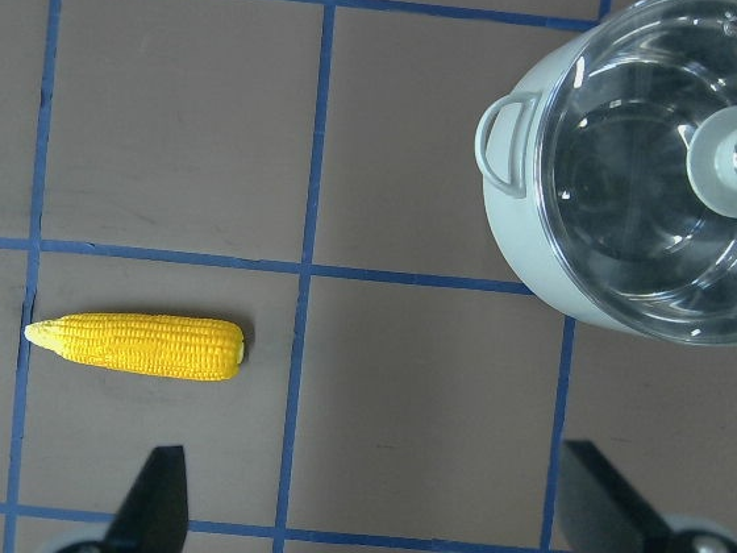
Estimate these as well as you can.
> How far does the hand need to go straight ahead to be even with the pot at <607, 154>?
Approximately 34.5 cm.
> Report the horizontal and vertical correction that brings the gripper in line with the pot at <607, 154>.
The offset is 22.1 cm right and 9.0 cm up.
